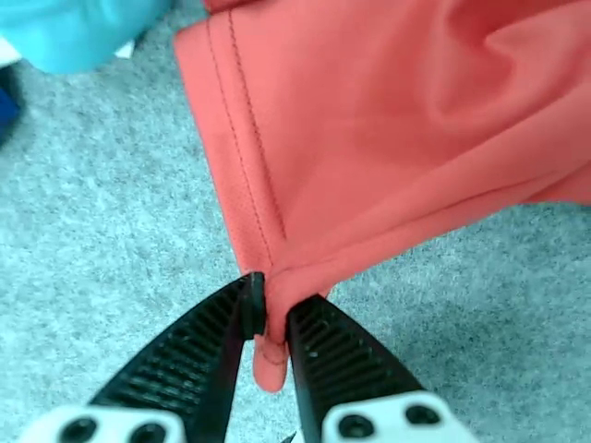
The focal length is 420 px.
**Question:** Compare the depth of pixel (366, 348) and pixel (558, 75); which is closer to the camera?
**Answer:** pixel (366, 348)

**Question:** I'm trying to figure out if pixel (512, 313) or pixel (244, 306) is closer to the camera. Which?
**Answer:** pixel (244, 306)

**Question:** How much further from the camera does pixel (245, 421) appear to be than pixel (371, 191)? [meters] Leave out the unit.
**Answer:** 0.066

